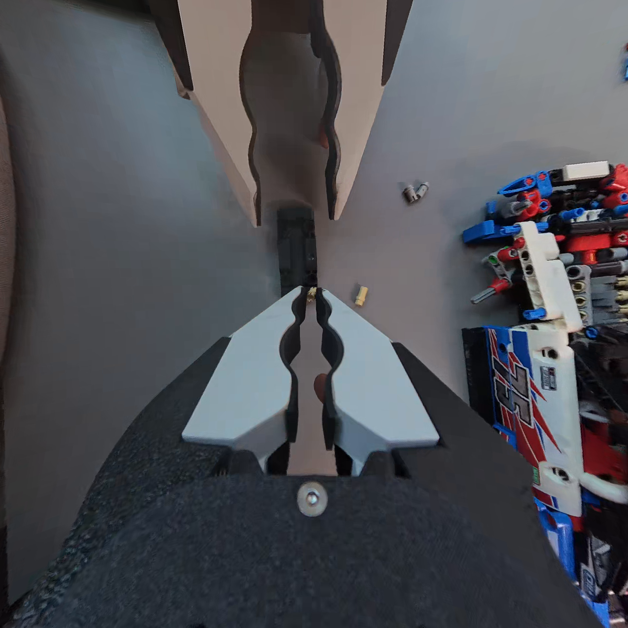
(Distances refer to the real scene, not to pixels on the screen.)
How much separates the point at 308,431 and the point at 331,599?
144 mm

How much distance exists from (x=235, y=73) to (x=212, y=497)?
0.139m

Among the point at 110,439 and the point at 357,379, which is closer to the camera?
the point at 357,379

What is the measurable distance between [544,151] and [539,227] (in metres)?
0.072

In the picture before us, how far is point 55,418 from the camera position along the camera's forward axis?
17.1 centimetres

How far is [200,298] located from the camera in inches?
6.76

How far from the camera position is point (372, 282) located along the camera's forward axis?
0.175 m

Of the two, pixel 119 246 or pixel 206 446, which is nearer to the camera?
pixel 206 446

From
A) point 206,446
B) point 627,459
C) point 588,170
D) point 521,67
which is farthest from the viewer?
point 521,67

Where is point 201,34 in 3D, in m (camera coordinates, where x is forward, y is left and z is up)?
(0.094, 0.040, 0.100)

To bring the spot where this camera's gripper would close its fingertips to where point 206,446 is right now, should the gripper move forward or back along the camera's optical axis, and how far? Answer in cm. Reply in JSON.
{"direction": "back", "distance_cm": 9.1}

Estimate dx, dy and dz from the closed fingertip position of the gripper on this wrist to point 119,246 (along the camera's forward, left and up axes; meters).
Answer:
(0.016, 0.125, 0.029)

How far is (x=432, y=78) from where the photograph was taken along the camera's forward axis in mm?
171

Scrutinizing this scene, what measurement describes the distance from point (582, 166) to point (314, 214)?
0.154 m

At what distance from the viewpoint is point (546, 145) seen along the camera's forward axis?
0.175 m

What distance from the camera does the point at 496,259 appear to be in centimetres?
15.9

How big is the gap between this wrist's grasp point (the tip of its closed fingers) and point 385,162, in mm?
99

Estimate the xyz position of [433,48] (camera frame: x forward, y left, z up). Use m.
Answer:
(0.170, -0.077, 0.171)

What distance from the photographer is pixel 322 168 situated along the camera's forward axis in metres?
0.171

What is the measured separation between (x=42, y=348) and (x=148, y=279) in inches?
3.18

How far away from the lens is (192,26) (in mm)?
93

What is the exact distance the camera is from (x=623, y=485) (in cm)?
12.5

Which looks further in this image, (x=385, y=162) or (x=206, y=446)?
(x=385, y=162)

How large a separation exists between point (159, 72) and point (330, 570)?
248 mm

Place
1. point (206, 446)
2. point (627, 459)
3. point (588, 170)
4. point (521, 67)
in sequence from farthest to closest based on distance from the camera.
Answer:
point (521, 67) > point (588, 170) > point (627, 459) > point (206, 446)

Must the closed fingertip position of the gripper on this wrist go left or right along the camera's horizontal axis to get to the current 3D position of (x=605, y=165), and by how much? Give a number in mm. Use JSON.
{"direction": "right", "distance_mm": 166}

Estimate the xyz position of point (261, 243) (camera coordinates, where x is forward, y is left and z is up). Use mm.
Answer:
(172, 34, 46)
